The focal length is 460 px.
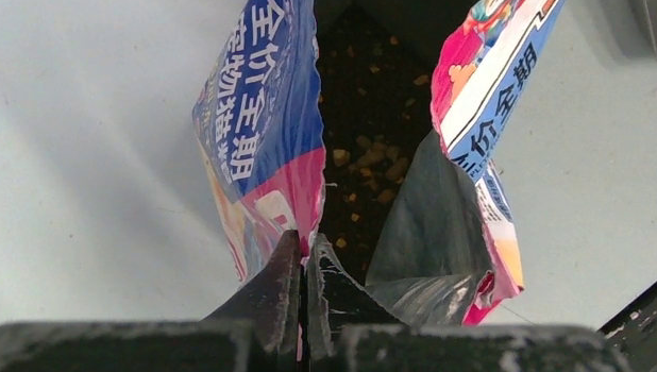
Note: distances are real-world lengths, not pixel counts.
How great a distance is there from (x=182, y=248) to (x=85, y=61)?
22.5 cm

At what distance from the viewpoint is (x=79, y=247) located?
436mm

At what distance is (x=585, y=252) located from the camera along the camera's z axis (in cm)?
39.6

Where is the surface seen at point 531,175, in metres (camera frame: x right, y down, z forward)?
(0.179, -0.009, 0.409)

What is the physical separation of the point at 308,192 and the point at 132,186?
36.5 cm

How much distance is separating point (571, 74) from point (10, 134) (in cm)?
55.6

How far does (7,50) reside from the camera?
0.477m

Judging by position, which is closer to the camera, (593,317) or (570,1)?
(593,317)

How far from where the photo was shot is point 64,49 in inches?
18.54

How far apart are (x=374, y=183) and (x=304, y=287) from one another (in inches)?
10.30

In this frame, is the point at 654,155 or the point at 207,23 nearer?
the point at 654,155

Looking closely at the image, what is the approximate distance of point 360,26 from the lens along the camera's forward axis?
0.402 m

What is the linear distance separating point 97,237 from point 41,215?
0.066m

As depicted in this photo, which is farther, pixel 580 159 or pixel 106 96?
pixel 106 96

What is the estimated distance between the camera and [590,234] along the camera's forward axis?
1.304ft

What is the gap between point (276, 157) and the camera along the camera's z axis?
0.137 metres

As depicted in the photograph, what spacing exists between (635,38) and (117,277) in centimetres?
52.8

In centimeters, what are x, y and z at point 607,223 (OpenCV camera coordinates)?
(23.9, 3.2, 39.7)

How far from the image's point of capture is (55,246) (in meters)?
0.439

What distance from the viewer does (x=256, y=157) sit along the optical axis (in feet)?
0.489

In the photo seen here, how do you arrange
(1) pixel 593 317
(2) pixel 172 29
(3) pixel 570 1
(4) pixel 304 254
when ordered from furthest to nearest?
(2) pixel 172 29, (3) pixel 570 1, (1) pixel 593 317, (4) pixel 304 254

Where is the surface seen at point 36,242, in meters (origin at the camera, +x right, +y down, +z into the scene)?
(-0.290, 0.057, 0.441)

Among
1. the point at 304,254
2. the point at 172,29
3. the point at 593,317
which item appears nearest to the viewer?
the point at 304,254
